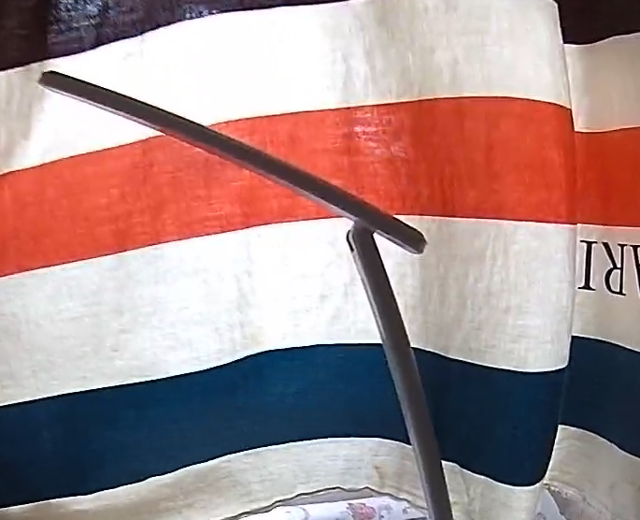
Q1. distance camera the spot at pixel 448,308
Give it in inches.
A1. 12.5

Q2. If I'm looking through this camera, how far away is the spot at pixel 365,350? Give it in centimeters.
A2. 35.3

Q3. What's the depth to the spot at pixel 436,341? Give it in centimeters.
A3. 32.5

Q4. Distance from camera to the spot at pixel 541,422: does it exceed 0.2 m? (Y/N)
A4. Y

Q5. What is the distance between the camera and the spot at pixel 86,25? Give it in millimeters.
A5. 310

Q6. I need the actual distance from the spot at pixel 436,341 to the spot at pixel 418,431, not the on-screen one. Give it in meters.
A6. 0.052

